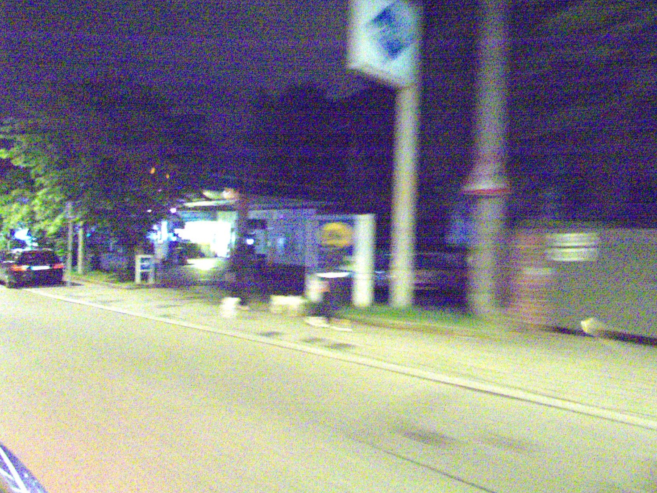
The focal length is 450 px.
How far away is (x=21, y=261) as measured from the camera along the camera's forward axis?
18.2m

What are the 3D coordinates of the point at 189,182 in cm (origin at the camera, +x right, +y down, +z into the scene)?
(-643, -290, 2120)

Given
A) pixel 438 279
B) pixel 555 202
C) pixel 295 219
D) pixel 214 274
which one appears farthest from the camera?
pixel 295 219

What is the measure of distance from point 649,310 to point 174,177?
54.7 ft

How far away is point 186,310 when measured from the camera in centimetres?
1124

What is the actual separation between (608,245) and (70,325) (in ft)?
32.8

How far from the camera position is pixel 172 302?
42.6 feet

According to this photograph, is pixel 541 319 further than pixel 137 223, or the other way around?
pixel 137 223

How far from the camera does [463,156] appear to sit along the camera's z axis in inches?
382

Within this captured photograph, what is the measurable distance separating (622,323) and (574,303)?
661mm

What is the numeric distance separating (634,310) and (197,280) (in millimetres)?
20281

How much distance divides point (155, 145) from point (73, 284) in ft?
24.2

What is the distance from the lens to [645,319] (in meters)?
5.66

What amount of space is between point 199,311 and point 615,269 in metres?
8.77

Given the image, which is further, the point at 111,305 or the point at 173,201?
the point at 173,201

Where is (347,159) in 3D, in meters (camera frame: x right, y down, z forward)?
(1.91, -8.09, 42.39)

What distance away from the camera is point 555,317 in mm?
6569

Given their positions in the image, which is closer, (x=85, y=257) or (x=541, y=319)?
(x=541, y=319)

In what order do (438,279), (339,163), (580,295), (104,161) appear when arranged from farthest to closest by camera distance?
(339,163) → (104,161) → (438,279) → (580,295)

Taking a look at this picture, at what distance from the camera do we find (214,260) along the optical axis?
131ft

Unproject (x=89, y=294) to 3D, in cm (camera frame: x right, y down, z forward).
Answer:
(-822, 161, 1606)

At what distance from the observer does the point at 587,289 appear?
6205 mm

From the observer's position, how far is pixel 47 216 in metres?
24.1
